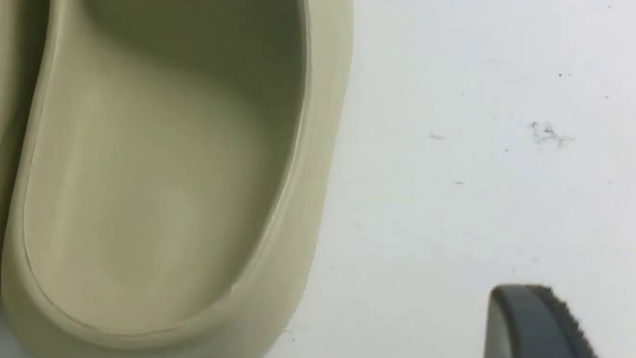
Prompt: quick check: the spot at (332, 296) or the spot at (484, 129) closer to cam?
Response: the spot at (332, 296)

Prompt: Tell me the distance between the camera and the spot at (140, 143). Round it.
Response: approximately 0.29 metres

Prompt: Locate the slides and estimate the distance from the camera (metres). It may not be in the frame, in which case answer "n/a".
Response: (171, 120), 0.30 metres

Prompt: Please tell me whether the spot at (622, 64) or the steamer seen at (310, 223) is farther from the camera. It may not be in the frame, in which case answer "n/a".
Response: n/a

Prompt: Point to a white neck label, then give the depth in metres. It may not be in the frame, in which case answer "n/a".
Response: n/a

